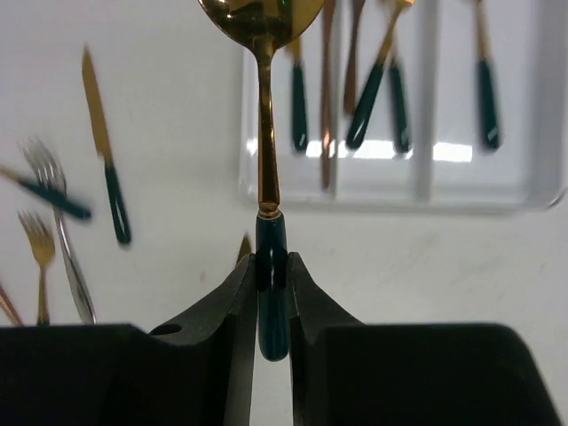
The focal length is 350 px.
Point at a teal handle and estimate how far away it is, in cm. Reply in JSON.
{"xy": [359, 122], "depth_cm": 31.8}
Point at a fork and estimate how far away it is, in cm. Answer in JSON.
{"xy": [38, 234], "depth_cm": 35.0}
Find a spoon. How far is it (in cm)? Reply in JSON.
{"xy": [263, 26], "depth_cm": 11.5}
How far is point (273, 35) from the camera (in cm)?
11.6
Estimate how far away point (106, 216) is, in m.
0.345
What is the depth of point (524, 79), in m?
0.313
